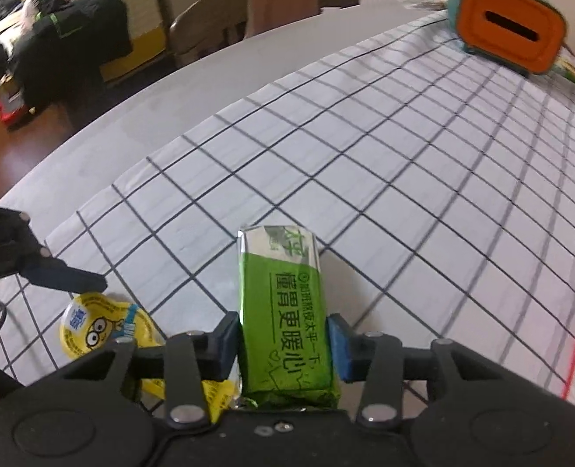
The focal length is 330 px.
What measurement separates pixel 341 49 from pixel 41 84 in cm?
148.7

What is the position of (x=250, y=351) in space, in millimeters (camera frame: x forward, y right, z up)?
(120, -14, -46)

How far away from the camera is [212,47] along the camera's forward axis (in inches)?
20.89

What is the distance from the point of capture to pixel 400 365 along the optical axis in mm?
74

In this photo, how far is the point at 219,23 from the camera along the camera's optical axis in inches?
20.00

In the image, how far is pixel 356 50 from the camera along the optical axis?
0.37 meters

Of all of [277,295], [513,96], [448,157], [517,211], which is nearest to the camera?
[277,295]

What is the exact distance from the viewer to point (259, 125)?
283 millimetres

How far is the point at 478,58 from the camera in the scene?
40.1cm

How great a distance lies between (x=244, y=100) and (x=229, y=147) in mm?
73

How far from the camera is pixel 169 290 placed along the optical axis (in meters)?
0.20

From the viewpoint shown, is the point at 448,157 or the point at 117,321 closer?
the point at 117,321

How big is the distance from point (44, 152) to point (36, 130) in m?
0.32

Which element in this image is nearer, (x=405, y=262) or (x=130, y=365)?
(x=130, y=365)

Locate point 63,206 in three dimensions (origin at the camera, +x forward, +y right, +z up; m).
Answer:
(0.237, -0.196, 0.025)

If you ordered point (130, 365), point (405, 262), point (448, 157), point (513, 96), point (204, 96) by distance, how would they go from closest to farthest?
point (130, 365)
point (405, 262)
point (448, 157)
point (204, 96)
point (513, 96)

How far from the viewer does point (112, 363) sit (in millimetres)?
70

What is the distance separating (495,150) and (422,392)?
0.832ft

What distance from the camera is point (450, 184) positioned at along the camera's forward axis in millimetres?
249

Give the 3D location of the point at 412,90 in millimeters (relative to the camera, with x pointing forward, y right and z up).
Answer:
(325, 141, 162)

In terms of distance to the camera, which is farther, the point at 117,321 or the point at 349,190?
the point at 349,190

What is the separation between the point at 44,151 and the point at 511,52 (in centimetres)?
189.7

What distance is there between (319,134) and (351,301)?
0.15 m
